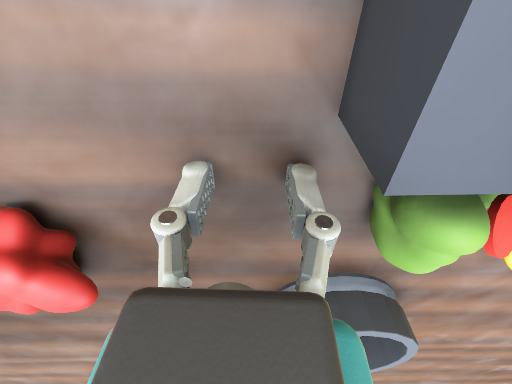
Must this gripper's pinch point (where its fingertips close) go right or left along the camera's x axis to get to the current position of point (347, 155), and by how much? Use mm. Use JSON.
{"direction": "right", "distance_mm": 47}

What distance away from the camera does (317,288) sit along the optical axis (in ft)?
0.258

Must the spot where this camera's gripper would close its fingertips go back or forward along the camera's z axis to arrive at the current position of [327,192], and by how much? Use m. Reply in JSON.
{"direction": "forward", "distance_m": 0.019}

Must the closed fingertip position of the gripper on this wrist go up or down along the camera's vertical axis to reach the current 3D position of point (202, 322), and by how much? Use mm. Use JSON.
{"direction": "down", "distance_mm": 20}

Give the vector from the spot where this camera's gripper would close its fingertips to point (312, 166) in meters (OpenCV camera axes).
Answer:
(0.031, -0.011, 0.007)

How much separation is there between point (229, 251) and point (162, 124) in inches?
3.80

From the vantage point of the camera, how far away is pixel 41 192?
135mm

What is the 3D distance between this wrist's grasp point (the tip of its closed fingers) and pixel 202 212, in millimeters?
25

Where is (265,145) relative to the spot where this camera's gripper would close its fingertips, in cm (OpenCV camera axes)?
(0.8, -1.9, -0.2)

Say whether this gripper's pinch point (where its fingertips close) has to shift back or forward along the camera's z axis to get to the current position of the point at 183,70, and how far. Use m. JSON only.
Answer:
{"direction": "back", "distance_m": 0.024}

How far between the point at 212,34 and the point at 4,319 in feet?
1.041

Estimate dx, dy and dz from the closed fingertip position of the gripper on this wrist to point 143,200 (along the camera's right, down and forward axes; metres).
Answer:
(-0.058, 0.007, 0.020)

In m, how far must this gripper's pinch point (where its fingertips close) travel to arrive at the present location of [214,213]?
0.038

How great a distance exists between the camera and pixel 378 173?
0.245 feet

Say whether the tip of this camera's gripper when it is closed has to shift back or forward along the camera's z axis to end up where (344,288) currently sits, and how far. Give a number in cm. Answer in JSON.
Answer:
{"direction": "forward", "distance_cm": 8.5}

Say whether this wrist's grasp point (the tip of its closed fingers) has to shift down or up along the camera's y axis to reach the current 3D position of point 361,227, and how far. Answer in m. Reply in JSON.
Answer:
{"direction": "down", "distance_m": 0.024}

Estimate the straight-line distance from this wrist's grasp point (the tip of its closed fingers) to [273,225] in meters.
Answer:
0.045

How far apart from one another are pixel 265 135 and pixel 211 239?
81 millimetres

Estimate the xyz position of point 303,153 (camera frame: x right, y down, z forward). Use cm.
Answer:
(2.3, -1.8, 12.2)

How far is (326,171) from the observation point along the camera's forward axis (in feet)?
0.423
